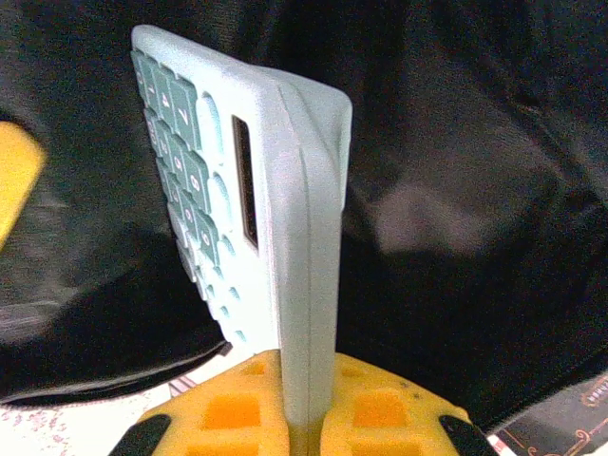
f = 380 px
Need the closer of the spot at pixel (x=306, y=347) and the spot at pixel (x=565, y=436) to the camera.
spot at pixel (x=306, y=347)

Do you think the flat pale-teal plastic calculator at (x=285, y=218) or the spot at pixel (x=223, y=95) is closer to the camera?
flat pale-teal plastic calculator at (x=285, y=218)

Can you tell how far the spot at pixel (x=394, y=415) is from the camera, in cm? A rough figure will do. Leave out the unit.
7

Compared with the spot at pixel (x=553, y=430), is the spot at pixel (x=289, y=404) closer to the camera? True or false?
true

Estimate the distance between the camera and the spot at pixel (x=286, y=370). Report lengths in cm. A rough figure will do. Leave out the unit.
6

